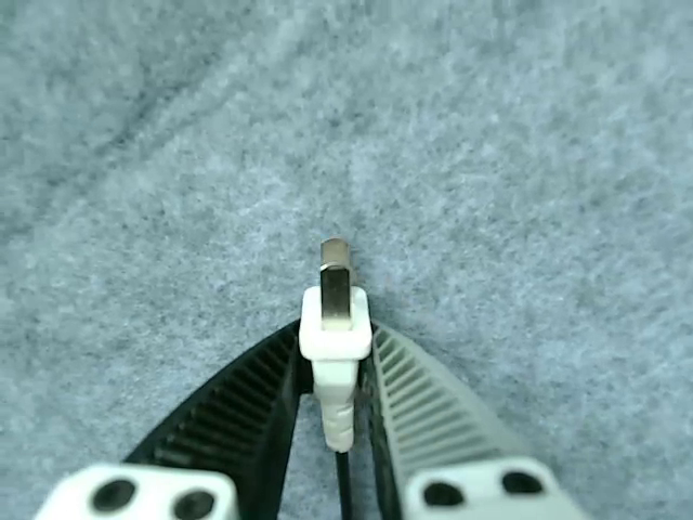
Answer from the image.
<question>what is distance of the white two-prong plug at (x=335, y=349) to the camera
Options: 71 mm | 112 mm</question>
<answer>112 mm</answer>
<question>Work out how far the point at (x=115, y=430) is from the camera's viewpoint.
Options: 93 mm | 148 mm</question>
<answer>148 mm</answer>
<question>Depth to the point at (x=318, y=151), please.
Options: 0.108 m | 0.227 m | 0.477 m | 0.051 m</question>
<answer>0.108 m</answer>
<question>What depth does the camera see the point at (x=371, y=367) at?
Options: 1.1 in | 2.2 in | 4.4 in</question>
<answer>4.4 in</answer>
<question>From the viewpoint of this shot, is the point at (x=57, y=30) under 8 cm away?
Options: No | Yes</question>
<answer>No</answer>
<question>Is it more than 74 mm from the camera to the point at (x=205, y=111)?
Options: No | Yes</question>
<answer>Yes</answer>
